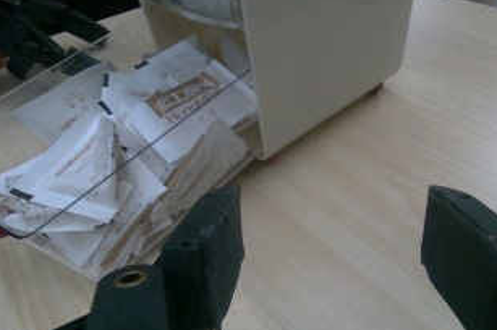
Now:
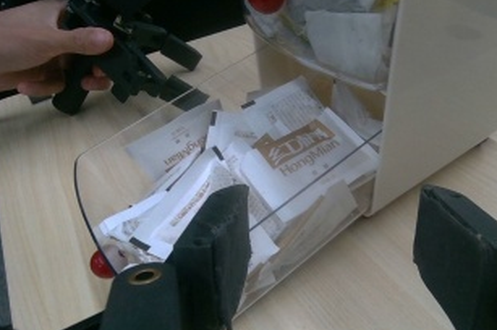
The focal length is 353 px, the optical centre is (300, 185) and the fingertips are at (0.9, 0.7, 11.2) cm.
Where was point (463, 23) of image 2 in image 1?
out of view
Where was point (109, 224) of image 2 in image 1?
out of view
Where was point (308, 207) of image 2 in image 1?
[192, 148]
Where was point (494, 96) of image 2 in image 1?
[372, 41]
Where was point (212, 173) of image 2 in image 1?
[99, 127]
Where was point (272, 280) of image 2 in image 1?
[169, 222]
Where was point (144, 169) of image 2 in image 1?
[39, 134]
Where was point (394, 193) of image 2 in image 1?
[286, 137]
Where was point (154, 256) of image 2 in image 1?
[38, 204]
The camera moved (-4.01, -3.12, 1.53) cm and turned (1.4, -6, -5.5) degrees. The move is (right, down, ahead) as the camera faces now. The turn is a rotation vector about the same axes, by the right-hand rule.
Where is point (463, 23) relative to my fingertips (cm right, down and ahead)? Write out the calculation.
In image 1: out of view, so can't triangulate
Depth by eye ≈ 16.2 cm
Right of the camera = (x − centre x) × depth ÷ focal length = (463 − 300) × 16.2 ÷ 353 = 7.5 cm
Down from the camera = (y − centre y) × depth ÷ focal length = (23 − 185) × 16.2 ÷ 353 = -7.4 cm
From the fingertips = (right, down, depth) − fingertips = (7.5, -7.4, 16.2) − (0.9, 0.7, 11.2) = (6.6, -8.1, 5.0) cm
Between the fingers? no
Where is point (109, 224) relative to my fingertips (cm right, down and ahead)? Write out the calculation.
In image 1: out of view, so can't triangulate
Depth by eye ≈ 18.2 cm
Right of the camera = (x − centre x) × depth ÷ focal length = (109 − 300) × 18.2 ÷ 353 = -9.8 cm
Down from the camera = (y − centre y) × depth ÷ focal length = (224 − 185) × 18.2 ÷ 353 = 2.0 cm
From the fingertips = (right, down, depth) − fingertips = (-9.8, 2.0, 18.2) − (0.9, 0.7, 11.2) = (-10.7, 1.3, 7.0) cm
Between the fingers? no
